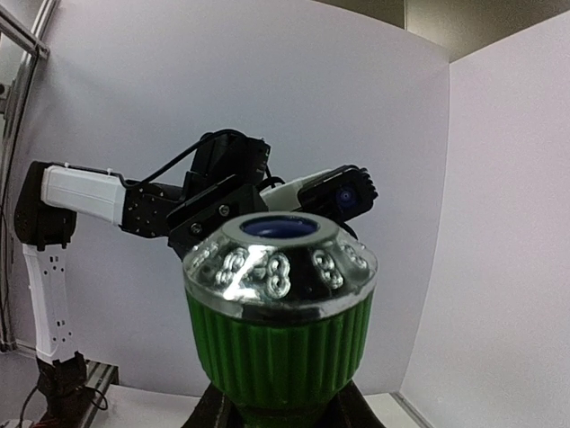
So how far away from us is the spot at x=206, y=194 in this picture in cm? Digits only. 21.2
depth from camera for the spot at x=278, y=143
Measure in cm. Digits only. 63.5
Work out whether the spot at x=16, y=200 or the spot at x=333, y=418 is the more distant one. spot at x=16, y=200
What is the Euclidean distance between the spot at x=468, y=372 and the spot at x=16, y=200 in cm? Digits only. 108.3
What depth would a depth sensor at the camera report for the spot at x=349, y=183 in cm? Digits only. 21.6
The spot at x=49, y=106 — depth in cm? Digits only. 53.3
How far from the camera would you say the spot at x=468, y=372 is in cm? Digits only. 52.7
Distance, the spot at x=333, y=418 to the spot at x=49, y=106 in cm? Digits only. 77.6
